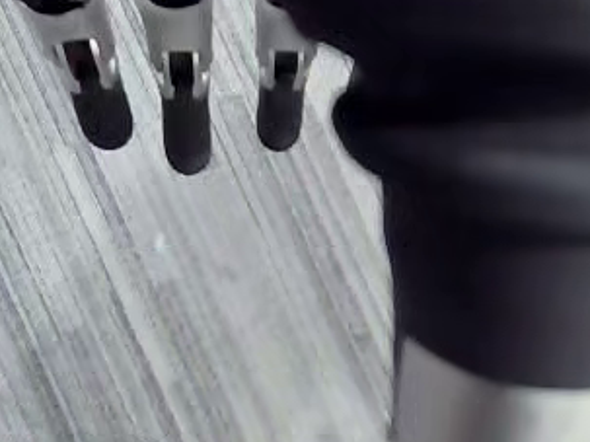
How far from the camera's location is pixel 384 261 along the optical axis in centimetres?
71.3

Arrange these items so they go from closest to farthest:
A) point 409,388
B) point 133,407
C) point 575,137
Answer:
point 575,137 < point 409,388 < point 133,407

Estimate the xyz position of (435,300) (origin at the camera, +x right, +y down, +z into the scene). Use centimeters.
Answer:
(1.7, 1.0, 7.1)

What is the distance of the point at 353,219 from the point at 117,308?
0.958ft

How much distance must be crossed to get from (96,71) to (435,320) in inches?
4.26

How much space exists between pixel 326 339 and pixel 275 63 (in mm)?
534

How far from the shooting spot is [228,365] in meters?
0.608

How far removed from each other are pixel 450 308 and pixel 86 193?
22.10 inches

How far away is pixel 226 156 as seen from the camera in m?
0.647

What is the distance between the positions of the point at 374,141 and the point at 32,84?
599 millimetres

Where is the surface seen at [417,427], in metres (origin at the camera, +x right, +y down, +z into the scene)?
(0.017, 0.029, 0.083)

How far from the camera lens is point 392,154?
0.062m

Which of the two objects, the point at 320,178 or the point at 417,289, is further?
the point at 320,178

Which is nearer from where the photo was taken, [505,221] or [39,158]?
[505,221]

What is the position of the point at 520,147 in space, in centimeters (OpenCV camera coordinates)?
(2.1, -0.7, 5.8)

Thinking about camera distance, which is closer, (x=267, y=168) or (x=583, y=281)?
(x=583, y=281)

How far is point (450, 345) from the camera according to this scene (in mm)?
74

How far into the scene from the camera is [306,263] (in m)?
0.665

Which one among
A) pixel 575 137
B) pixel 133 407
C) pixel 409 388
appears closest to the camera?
pixel 575 137

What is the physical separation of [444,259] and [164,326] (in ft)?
1.815

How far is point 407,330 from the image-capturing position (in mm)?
78

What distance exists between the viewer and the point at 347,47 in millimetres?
61

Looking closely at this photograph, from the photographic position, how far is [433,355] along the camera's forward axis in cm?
7.6
